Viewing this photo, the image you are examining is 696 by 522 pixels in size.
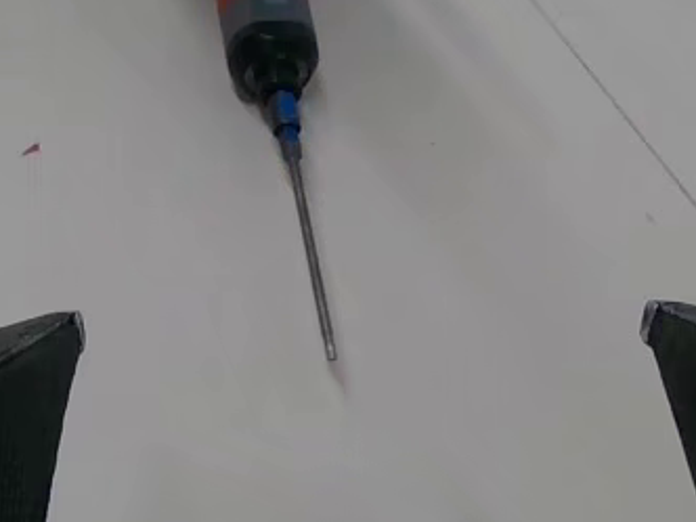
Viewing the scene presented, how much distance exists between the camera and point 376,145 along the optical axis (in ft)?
1.015

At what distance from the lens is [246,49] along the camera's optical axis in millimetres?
290

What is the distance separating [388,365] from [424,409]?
1.8cm

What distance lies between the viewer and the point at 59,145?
277 mm

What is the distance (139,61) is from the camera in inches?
11.96

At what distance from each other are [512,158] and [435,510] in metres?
0.146

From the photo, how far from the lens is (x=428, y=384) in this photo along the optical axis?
263mm

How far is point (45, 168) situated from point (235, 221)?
0.217ft

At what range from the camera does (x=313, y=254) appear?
27.6 cm

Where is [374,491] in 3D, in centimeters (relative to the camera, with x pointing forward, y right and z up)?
(23.8, 0.7, -6.6)

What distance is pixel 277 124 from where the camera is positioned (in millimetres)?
290

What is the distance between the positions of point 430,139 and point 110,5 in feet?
0.440

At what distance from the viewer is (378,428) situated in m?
0.250

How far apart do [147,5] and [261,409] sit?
171mm

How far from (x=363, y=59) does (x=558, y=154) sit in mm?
86

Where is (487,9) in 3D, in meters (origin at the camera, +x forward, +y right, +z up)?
(0.366, 0.060, 0.110)

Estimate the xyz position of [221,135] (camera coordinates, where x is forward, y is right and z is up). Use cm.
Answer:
(29.6, -4.6, 4.5)

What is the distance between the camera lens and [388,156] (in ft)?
1.013
